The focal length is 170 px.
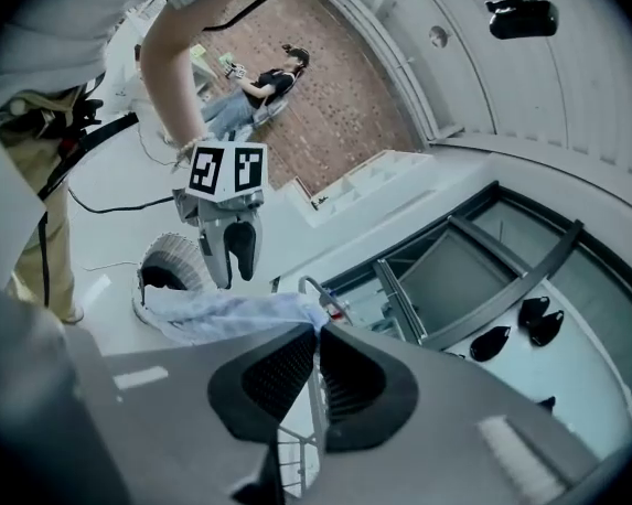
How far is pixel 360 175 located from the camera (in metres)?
1.641

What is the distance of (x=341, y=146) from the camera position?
6.318 ft

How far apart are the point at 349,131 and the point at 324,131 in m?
0.317

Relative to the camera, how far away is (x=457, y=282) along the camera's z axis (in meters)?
1.063

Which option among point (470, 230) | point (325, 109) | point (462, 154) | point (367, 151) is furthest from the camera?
point (367, 151)

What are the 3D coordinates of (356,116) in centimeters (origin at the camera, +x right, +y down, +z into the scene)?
(52.1, -172.5, 170.3)

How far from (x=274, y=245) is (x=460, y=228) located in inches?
63.96

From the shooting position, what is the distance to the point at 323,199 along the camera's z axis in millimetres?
1862

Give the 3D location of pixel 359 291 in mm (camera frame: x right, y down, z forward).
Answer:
(442, 408, 1683)

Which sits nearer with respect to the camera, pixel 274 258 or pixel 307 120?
pixel 274 258

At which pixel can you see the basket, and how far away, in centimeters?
(164, 265), 72.5 centimeters

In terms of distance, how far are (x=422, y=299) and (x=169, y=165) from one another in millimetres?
2571

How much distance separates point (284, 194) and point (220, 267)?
1166mm

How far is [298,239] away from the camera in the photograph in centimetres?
141.7

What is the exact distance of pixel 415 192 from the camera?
1200 millimetres

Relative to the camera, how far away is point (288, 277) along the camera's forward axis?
1675mm

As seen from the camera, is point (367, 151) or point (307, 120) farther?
point (367, 151)

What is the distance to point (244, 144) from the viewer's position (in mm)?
155
